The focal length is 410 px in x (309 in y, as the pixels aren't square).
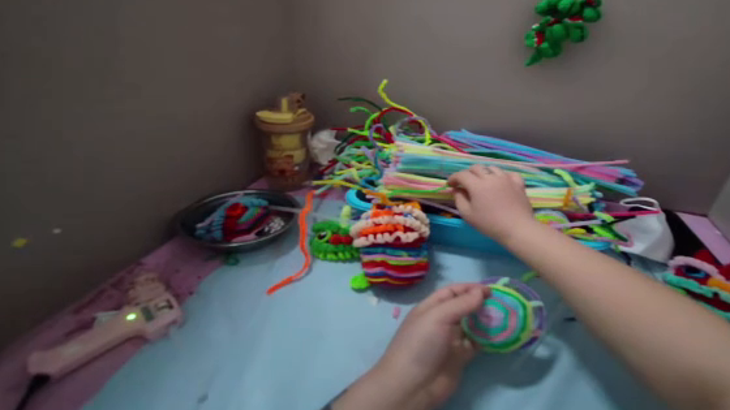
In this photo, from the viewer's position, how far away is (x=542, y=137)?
76.0 cm

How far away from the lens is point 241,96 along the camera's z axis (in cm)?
68.1

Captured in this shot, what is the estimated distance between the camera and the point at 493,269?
0.567m

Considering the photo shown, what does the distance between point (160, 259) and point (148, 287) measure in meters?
0.068

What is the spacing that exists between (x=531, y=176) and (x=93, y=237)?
63.4cm

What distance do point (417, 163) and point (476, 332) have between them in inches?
10.72

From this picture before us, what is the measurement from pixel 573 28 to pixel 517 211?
32.8cm

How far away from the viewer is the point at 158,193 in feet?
2.267

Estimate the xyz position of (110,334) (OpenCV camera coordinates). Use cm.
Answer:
(-22.4, 14.4, 46.9)

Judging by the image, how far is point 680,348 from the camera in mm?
274

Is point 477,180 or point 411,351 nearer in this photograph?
point 411,351

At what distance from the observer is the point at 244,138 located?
73.5 cm

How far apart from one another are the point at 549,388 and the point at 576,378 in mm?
30

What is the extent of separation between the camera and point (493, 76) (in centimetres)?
69.7

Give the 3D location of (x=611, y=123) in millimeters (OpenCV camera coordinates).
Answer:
(467, -195, 697)

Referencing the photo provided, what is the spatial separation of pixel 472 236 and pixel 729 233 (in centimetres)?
42.3

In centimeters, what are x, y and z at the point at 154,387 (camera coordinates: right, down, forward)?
(-17.0, 19.2, 44.7)

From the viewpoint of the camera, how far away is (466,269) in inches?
22.28

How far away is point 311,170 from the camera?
0.749 m
